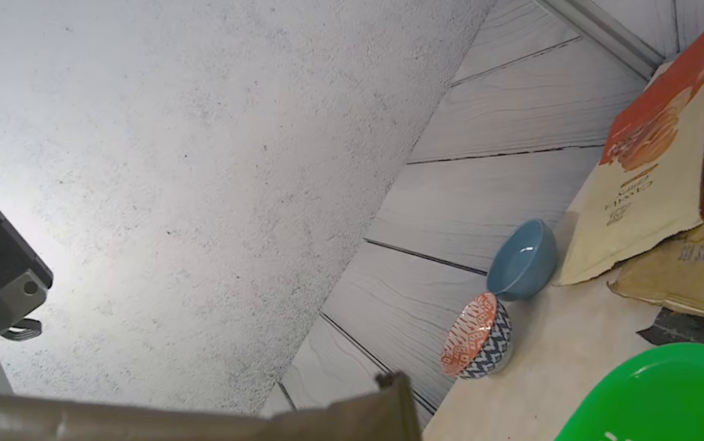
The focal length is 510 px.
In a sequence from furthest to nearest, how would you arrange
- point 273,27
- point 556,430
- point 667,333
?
point 273,27 > point 556,430 > point 667,333

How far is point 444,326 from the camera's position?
78.2cm

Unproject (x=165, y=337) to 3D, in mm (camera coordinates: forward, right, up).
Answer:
(773, -290, -171)

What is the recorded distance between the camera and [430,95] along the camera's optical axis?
76.9 cm

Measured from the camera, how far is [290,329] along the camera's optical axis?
31.56 inches

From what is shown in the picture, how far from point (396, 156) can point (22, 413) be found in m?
0.713

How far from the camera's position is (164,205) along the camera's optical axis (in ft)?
2.447

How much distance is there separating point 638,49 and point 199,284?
696 millimetres

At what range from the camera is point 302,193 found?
30.43 inches

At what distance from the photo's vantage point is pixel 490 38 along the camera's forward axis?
76.2 cm

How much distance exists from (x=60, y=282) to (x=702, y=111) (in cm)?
81.5

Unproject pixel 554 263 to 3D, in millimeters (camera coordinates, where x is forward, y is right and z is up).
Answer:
(642, 256, -53)

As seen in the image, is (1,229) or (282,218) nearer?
(1,229)

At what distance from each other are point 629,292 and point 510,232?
11.57 inches

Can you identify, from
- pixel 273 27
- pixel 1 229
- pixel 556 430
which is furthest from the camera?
pixel 273 27

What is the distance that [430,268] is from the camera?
0.787m

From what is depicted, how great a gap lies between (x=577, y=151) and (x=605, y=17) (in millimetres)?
170

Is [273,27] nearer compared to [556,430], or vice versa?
[556,430]

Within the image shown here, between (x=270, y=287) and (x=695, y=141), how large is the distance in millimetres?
569

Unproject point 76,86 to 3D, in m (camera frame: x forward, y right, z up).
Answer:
(0.700, -0.382, 0.171)

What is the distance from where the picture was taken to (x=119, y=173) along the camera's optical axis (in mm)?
729

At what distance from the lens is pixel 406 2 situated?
0.747 meters

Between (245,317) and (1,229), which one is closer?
(1,229)
